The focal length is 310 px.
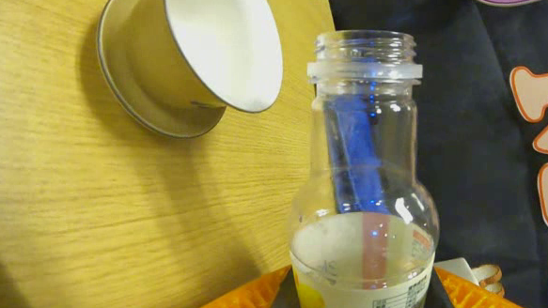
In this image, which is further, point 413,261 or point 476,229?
point 476,229

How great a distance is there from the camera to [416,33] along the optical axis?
547 mm

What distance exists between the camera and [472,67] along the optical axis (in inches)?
19.06

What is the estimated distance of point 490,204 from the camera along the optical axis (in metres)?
0.463

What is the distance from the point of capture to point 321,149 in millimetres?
92

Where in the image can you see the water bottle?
[367, 207]

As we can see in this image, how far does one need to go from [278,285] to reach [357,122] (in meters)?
0.084

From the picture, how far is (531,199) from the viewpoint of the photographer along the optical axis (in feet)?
1.368

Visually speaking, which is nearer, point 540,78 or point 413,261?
point 413,261

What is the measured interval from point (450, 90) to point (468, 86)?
0.129 feet

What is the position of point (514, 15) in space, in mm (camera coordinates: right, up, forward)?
(493, 350, 424)

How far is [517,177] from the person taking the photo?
435 millimetres

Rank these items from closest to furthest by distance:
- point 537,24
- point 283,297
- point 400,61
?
point 400,61, point 283,297, point 537,24

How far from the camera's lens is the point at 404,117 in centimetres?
8.2

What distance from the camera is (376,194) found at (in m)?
0.084

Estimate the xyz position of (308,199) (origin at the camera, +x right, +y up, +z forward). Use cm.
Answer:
(1.1, -1.7, 9.6)

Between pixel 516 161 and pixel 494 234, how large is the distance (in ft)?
0.580

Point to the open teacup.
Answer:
(193, 43)

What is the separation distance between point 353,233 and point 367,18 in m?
0.674
